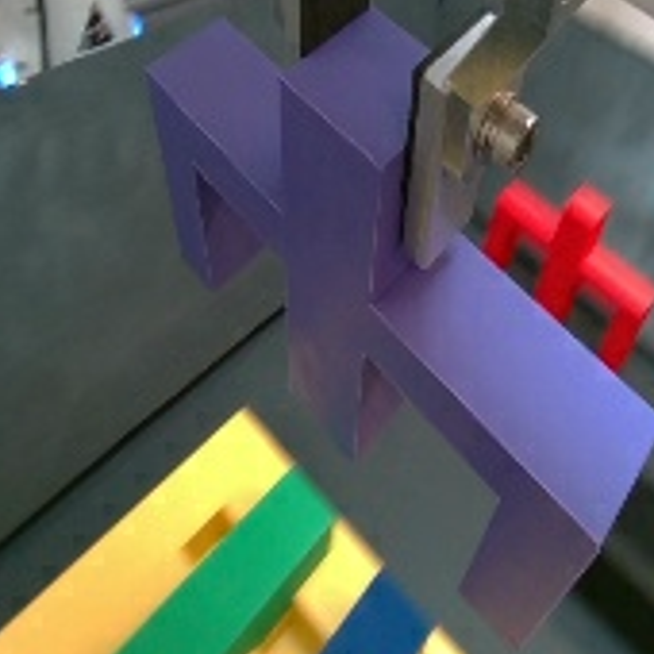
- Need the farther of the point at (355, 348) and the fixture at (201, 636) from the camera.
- the fixture at (201, 636)
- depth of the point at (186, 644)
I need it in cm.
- 30.8 cm
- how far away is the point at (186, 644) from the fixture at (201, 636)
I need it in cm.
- 0.8 cm
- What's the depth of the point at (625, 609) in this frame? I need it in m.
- 0.408 m
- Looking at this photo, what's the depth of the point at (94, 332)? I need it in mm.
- 443 mm
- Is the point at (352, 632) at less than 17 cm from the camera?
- no
